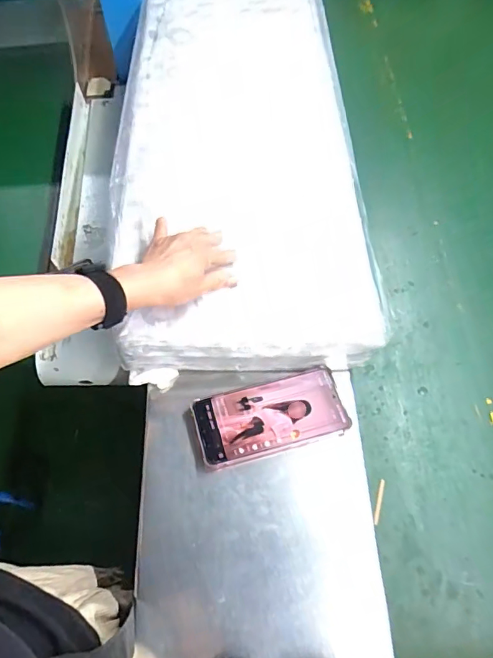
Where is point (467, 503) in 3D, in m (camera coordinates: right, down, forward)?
(0.235, 0.188, 0.505)

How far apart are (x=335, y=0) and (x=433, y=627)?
122.6cm

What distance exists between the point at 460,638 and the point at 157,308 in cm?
44.2

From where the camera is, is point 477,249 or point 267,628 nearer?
point 267,628

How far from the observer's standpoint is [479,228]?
0.707 m

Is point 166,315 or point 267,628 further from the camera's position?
point 166,315

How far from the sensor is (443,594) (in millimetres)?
461

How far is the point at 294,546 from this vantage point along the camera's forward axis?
451 mm

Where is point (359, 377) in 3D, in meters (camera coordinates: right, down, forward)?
(0.138, 0.060, 0.580)

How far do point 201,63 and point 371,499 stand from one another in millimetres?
695

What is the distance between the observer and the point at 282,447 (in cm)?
49.9

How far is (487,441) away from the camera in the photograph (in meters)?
0.542

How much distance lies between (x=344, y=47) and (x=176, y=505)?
1.158 meters

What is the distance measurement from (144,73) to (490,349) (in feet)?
2.074

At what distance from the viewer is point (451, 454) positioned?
53.2 cm

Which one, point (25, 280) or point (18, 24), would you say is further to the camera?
point (18, 24)

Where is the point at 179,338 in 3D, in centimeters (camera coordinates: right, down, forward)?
(-7.4, 1.1, 50.0)

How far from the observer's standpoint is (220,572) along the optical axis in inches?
17.36

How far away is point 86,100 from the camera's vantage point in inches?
35.09

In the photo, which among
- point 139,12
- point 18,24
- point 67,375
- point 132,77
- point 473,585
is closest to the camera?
point 473,585

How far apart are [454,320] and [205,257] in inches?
13.66

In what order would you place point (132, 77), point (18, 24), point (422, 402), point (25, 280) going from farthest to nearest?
point (18, 24) → point (132, 77) → point (422, 402) → point (25, 280)

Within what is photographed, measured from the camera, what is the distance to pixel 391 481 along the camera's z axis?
514 mm
